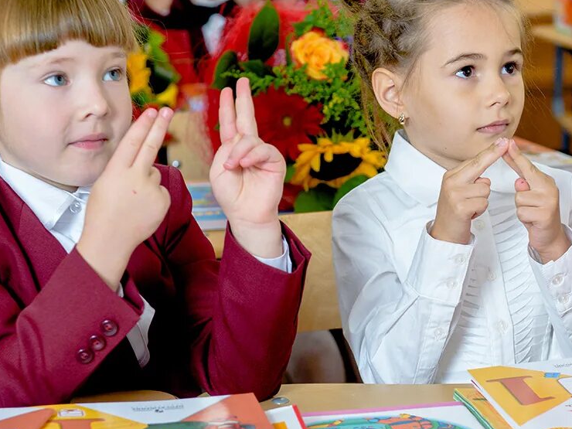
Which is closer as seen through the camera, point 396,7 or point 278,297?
point 278,297

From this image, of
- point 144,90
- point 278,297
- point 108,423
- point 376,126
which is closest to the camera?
point 108,423

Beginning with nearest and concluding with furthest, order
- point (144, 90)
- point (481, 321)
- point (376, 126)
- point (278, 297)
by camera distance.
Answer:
point (278, 297), point (481, 321), point (376, 126), point (144, 90)

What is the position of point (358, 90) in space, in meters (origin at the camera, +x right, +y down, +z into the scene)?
(0.13, -0.23, 1.95)

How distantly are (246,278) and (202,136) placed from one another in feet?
3.56

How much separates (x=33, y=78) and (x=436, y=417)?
0.60 metres

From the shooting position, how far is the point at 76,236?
1315mm

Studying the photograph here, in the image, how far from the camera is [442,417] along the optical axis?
104 centimetres

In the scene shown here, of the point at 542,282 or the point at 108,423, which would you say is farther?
the point at 542,282

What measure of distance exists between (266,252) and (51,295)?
24 cm

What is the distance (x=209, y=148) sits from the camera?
2.16 meters

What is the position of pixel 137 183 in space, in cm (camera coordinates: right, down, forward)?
(-15, -3, 109)

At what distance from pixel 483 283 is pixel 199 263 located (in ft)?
1.31

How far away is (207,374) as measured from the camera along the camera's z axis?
4.25ft

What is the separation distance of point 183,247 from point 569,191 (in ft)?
1.91

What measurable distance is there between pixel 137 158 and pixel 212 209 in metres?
1.07

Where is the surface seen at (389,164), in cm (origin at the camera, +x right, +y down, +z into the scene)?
(16, -8, 159)

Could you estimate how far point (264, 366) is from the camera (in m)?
1.20

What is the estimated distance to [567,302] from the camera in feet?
4.51

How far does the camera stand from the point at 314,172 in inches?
78.2

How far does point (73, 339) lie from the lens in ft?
3.55

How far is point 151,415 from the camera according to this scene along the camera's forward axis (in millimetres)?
980

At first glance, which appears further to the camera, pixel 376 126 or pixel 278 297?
pixel 376 126
